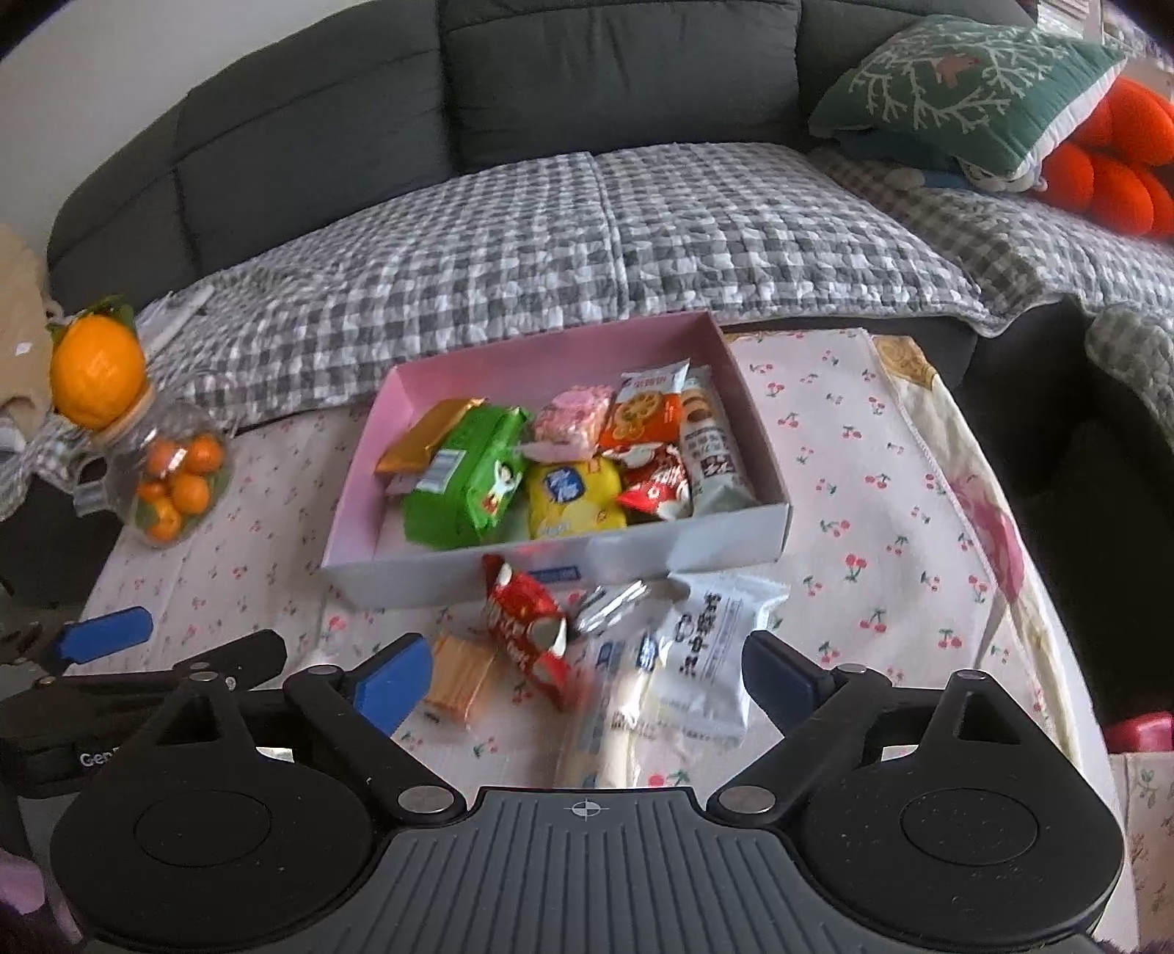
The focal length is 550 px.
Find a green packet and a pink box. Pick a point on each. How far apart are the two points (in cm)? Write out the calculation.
Green packet: at (462, 494), depth ≈ 29.4 cm
Pink box: at (397, 581), depth ≈ 28.2 cm
Offset across the image ≈ 5.8 cm
Depth offset = 29.4 − 28.2 = 1.2 cm
Distance = √(offset across the image² + depth offset²) = √(5.8² + 1.2²) = 5.9 cm
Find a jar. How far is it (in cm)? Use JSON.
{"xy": [169, 459], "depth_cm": 37.9}
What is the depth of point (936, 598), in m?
0.24
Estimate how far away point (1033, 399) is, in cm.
42.2
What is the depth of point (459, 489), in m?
0.30
